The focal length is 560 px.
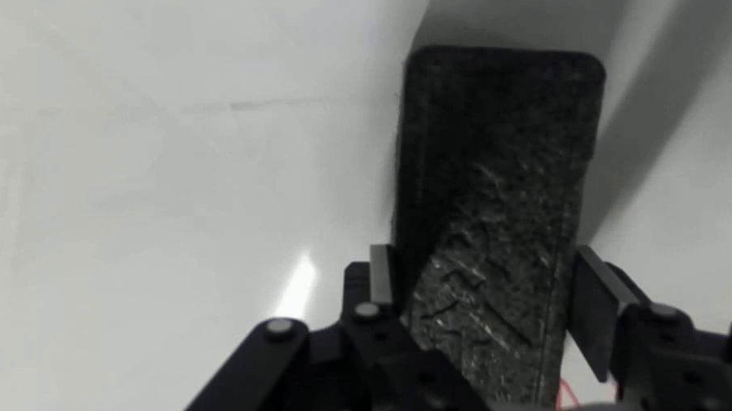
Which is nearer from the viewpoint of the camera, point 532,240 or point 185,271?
point 532,240

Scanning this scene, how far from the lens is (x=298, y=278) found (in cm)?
18.4

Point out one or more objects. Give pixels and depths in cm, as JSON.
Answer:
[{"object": "black rectangular eraser", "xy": [490, 210], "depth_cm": 14.8}]

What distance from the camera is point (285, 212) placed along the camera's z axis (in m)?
0.18

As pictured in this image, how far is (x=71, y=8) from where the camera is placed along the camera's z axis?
16.4 cm

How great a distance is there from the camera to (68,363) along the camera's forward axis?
190 mm

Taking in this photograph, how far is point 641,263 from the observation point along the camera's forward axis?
0.596 feet

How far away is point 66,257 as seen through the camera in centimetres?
18.0

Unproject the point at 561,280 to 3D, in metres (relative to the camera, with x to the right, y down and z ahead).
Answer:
(0.053, 0.020, 0.151)

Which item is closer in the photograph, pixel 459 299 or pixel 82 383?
pixel 459 299

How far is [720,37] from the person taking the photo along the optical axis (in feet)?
0.53

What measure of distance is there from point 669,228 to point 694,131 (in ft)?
0.10

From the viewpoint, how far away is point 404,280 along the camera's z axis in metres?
0.15

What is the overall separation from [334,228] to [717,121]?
12.2 centimetres

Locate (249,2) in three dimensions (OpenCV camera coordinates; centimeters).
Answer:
(-3.4, -5.9, 16.4)

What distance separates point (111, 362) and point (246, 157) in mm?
86

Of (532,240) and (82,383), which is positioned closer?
(532,240)

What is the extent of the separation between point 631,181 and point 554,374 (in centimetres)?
6.5
